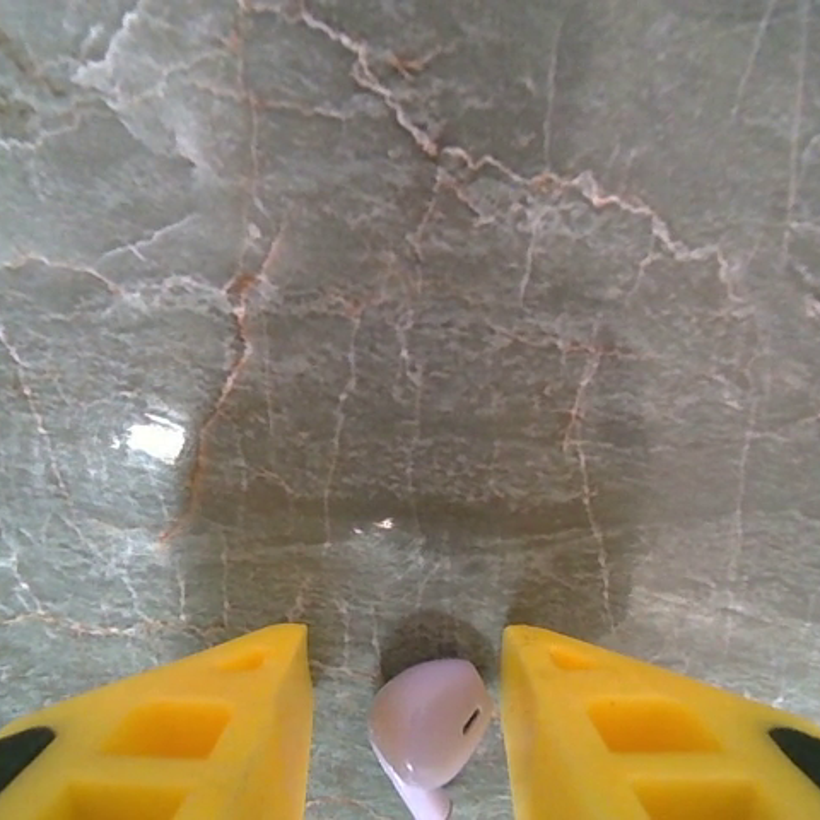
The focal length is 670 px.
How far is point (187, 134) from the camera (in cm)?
6.4
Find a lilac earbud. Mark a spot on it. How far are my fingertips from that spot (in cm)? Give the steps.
Where the fingertips would meet: pixel (410, 655), depth ≈ 9.3 cm
Lilac earbud: pixel (429, 718), depth ≈ 8.6 cm
Ahead = object depth − fingertip depth = 8.6 − 9.3 = -0.7 cm
Right of the fingertips ≈ 0.2 cm
Down from the fingertips ≈ 0.5 cm
Straight-line distance = √(ahead² + right² + down²) = √((-0.7)² + 0.2² + 0.5²) = 0.9 cm
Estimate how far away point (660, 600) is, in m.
0.088
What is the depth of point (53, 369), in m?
0.075
